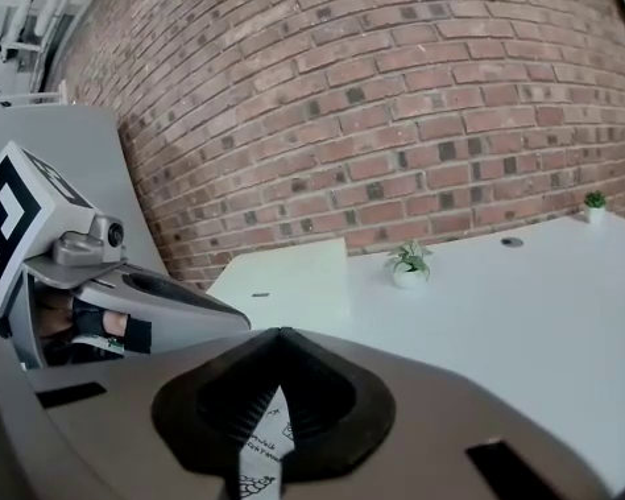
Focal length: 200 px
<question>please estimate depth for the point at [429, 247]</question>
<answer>About 503 millimeters</answer>
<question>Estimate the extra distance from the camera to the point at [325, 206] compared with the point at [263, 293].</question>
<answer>About 143 millimeters</answer>
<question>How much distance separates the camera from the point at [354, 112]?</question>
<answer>About 408 millimeters</answer>
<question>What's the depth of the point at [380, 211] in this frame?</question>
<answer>About 500 millimeters</answer>
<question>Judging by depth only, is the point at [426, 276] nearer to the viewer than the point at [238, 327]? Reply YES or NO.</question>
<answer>NO</answer>
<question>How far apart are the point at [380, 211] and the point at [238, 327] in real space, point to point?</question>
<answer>About 467 millimeters</answer>
